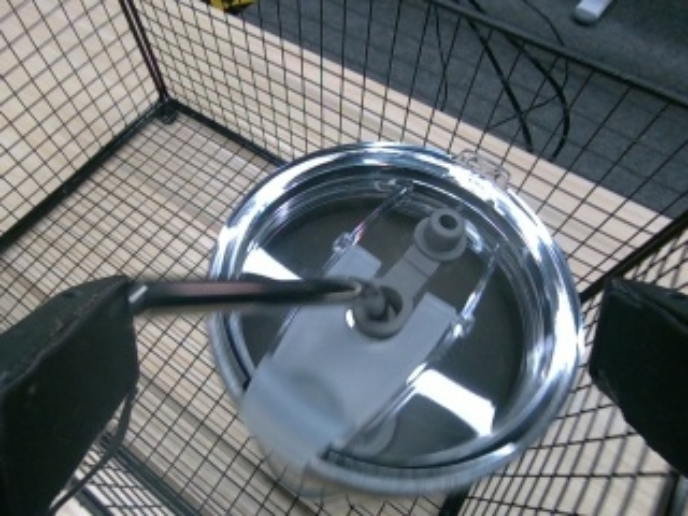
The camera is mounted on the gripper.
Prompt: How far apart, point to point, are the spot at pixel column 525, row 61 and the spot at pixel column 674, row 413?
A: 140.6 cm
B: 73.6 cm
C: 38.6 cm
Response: A: 140.6 cm

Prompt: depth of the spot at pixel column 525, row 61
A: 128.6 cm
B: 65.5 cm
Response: A: 128.6 cm

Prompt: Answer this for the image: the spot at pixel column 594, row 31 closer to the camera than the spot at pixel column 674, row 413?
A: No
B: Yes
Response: A: No

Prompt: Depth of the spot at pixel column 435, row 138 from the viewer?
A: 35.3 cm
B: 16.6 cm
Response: A: 35.3 cm

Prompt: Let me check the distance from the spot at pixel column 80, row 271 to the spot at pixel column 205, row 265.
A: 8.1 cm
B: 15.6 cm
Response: A: 8.1 cm

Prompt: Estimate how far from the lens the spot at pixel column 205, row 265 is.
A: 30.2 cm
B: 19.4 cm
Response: A: 30.2 cm

